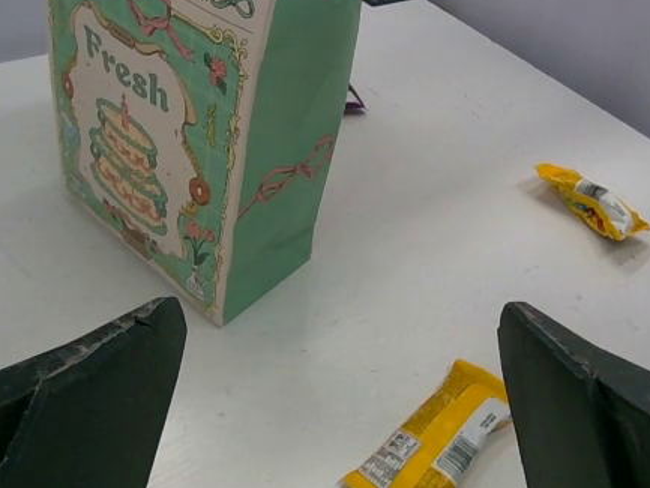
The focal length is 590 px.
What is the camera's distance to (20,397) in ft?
0.281

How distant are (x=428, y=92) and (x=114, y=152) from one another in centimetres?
45.3

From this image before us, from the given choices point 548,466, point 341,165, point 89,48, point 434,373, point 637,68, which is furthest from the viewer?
point 637,68

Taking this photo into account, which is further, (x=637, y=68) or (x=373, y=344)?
(x=637, y=68)

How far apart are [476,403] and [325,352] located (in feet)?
0.402

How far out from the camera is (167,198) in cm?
42.4

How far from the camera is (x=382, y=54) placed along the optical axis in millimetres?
817

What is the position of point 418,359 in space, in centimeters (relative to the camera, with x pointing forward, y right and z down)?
(47.2, 7.5, 9.3)

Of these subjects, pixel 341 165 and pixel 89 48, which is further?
pixel 341 165

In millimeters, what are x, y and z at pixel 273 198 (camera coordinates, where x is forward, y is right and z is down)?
(413, -35, -31)

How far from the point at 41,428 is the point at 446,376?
407mm

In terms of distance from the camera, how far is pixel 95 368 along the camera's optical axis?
104 millimetres

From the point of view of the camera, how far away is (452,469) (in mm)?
387

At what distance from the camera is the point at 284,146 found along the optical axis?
382 mm

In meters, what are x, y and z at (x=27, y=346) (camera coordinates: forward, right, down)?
(0.439, -0.216, 0.074)

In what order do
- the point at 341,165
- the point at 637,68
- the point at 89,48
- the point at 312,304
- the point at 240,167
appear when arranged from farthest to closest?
the point at 637,68, the point at 341,165, the point at 312,304, the point at 89,48, the point at 240,167

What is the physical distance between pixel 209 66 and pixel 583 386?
0.968 ft

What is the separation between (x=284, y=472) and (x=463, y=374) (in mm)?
154

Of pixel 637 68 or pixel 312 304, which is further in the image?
pixel 637 68

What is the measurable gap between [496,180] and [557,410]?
0.578 meters

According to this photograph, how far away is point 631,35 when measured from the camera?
78.2 centimetres

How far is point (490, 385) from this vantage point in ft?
1.448

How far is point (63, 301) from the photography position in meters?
0.470
